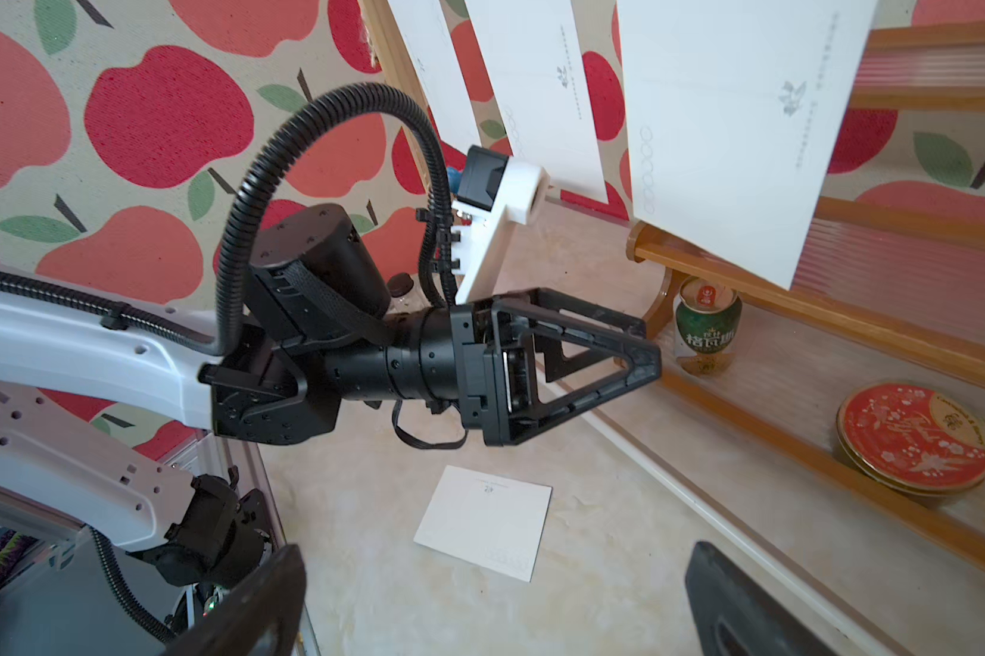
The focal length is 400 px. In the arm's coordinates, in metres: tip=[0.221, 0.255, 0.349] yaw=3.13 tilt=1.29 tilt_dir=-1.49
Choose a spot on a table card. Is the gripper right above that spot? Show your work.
Table card: at (484, 520)
Spot straight below the gripper: below the picture
Gap right in the picture ≈ -0.108 m
Gap up in the picture ≈ 0.167 m
Picture right, in the arm's axes = (cos(yaw), sin(yaw)) = (cos(3.13), sin(3.13)) = (-1.000, 0.012)
Picture up, in the arm's axes = (-sin(yaw), cos(yaw)) = (-0.012, -1.000)
Move = gap right × picture right + gap up × picture up = -0.108 × (-1.000, 0.012) + 0.167 × (-0.012, -1.000) = (0.106, -0.168) m
Target = tip + move = (0.221, 0.255) + (0.106, -0.168) = (0.327, 0.087) m
Distance to move = √(0.106² + (-0.168)²) = 0.199 m
Lined up (within 0.02 m)? 0.199 ≥ 0.02, so no
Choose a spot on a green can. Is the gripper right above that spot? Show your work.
Green can: at (709, 332)
Spot straight below the gripper: below the picture
Gap right in the picture ≈ 0.164 m
Gap up in the picture ≈ 0.277 m
Picture right, in the arm's axes = (cos(yaw), sin(yaw)) = (cos(3.13), sin(3.13)) = (-1.000, 0.012)
Picture up, in the arm's axes = (-sin(yaw), cos(yaw)) = (-0.012, -1.000)
Move = gap right × picture right + gap up × picture up = 0.164 × (-1.000, 0.012) + 0.277 × (-0.012, -1.000) = (-0.167, -0.275) m
Target = tip + move = (0.221, 0.255) + (-0.167, -0.275) = (0.054, -0.020) m
Distance to move = √((-0.167)² + (-0.275)²) = 0.322 m
Lined up (within 0.02 m)? 0.322 ≥ 0.02, so no
